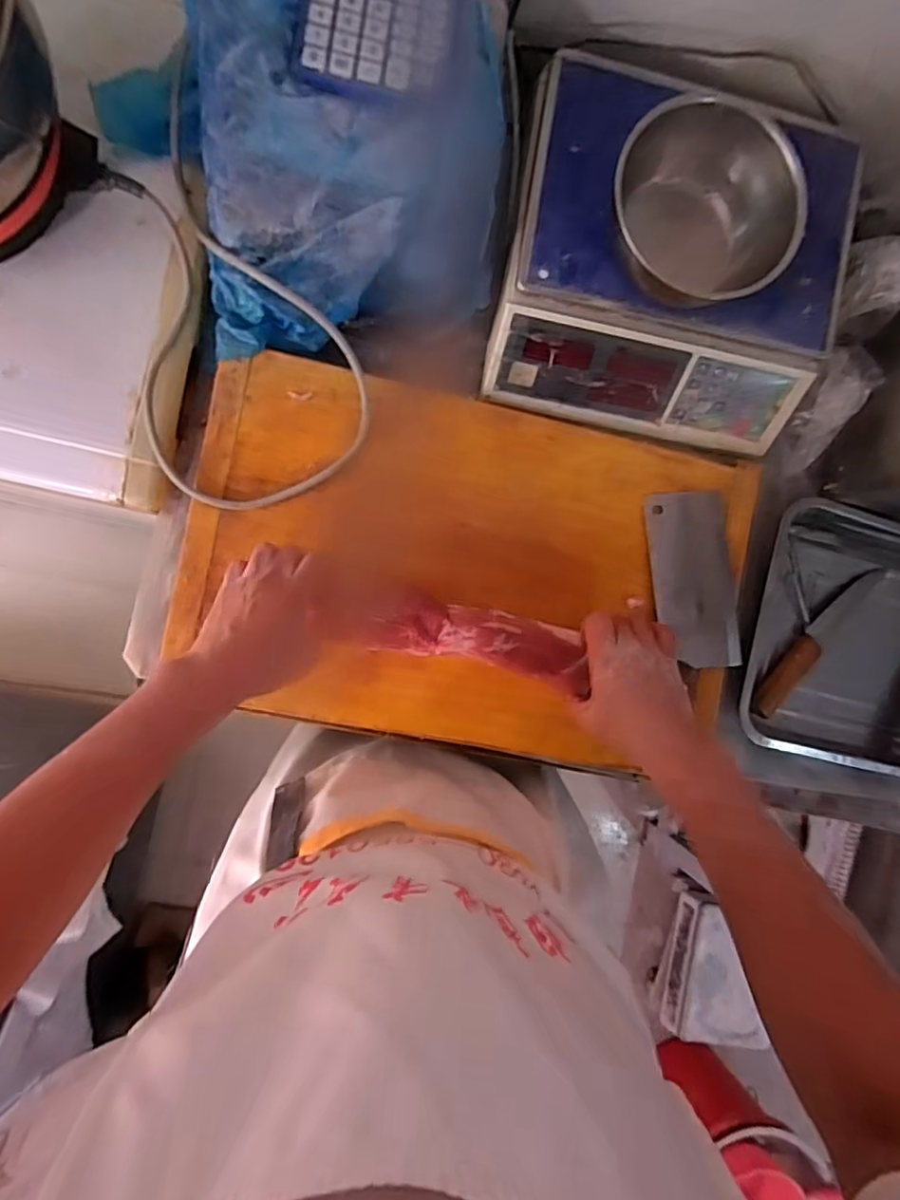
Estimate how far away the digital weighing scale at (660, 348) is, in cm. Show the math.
Edge pixels: (701, 85), (633, 435)
Real span across the line of sight ~ 35.5 cm
Span in pixels = sqrt((701 - 633)**2 + (435 - 85)**2) = 357 px
Focal length ~ 580 px
Distance from the camera = focal length * real span / span in pixels = 580 * 35.5 / 357 = 57.7 cm
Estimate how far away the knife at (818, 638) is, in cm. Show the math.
Edge pixels: (874, 568), (756, 715)
Real span across the line of sight ~ 22.3 cm
Span in pixels = sqrt((874 - 756)**2 + (715 - 568)**2) = 189 px
Distance from the camera = focal length * real span / span in pixels = 580 * 22.3 / 189 = 68.4 cm
